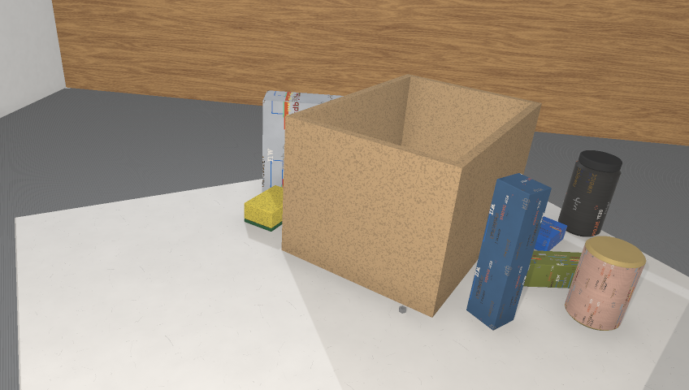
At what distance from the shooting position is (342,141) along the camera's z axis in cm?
67.0

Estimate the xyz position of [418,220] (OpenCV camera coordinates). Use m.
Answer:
(0.094, 0.032, 0.646)

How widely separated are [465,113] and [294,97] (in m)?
0.32

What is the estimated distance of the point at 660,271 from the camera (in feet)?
2.75

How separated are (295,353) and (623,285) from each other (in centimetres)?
42.4

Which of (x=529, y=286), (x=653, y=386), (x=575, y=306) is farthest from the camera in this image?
(x=529, y=286)

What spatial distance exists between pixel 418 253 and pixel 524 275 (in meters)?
0.14

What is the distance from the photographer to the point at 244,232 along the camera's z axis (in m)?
0.84

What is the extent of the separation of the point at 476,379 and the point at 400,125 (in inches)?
21.69

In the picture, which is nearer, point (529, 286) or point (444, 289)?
point (444, 289)

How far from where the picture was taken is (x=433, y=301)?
0.68m

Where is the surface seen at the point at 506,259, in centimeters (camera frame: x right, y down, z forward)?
(20.0, 8.0, 63.0)

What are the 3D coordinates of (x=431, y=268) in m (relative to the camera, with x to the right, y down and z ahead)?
(0.113, 0.095, 0.660)

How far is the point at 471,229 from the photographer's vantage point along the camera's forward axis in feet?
2.38

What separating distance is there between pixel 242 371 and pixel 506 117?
24.56 inches

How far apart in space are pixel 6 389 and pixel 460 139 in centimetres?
166.0

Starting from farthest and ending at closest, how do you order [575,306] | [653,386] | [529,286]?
1. [529,286]
2. [575,306]
3. [653,386]

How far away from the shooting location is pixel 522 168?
0.92m

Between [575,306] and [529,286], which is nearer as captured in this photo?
[575,306]

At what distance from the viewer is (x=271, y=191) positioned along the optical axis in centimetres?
90.4

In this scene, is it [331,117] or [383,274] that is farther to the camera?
[331,117]

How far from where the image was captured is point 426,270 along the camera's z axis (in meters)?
0.67

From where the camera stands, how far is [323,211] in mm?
729
